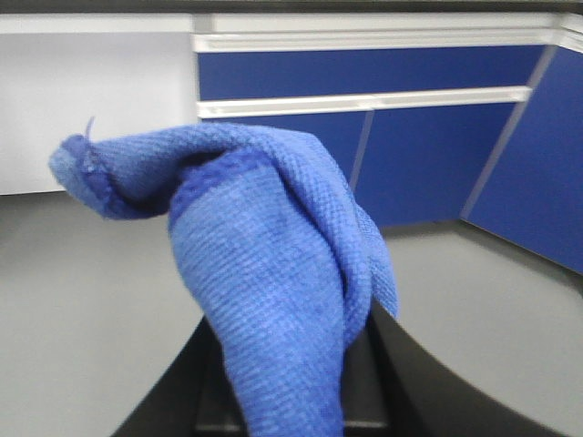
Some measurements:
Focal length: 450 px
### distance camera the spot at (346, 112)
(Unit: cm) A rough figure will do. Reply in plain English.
The estimated depth of the spot at (346, 112) from the camera is 104 centimeters.

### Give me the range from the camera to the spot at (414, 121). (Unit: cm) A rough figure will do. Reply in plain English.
Looking through the camera, the spot at (414, 121) is about 111 centimeters away.

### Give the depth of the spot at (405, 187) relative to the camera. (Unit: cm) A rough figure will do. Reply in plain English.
The distance from the camera to the spot at (405, 187) is 127 centimeters.

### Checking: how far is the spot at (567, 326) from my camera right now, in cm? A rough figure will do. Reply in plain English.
Seen from the camera, the spot at (567, 326) lies at a depth of 130 centimeters.

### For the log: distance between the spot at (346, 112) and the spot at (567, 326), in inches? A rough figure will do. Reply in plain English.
The distance of the spot at (346, 112) from the spot at (567, 326) is about 35 inches.

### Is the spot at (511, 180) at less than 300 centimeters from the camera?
Yes

